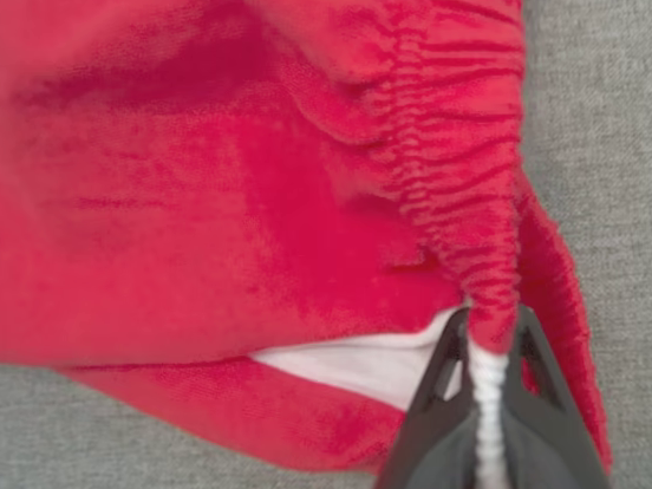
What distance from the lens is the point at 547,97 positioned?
13.2cm

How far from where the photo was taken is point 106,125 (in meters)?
0.12

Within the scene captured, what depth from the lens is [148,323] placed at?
12.9cm

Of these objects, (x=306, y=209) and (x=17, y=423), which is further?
(x=17, y=423)

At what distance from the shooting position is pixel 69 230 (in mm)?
134

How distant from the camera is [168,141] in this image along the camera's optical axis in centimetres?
12.1

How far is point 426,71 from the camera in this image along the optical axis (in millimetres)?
94

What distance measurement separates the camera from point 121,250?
130mm

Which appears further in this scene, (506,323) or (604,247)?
(604,247)

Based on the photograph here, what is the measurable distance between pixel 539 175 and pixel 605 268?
26 mm

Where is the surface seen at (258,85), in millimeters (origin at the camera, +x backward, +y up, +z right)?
(-112, 29, -12)

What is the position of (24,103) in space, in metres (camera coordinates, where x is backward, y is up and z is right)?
(-0.123, 0.026, -0.054)

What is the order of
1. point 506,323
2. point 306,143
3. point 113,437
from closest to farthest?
point 506,323
point 306,143
point 113,437

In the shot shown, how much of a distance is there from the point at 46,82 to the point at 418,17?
0.07m

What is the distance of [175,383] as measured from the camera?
136mm

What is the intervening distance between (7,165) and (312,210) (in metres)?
0.06

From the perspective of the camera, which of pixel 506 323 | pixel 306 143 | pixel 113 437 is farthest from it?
pixel 113 437

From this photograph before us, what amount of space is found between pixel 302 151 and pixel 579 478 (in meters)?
0.08

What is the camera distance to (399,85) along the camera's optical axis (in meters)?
0.10

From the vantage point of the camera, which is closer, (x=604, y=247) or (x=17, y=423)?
(x=604, y=247)

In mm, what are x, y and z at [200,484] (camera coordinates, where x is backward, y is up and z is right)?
(-144, -57, -29)

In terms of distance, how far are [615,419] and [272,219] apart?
82mm
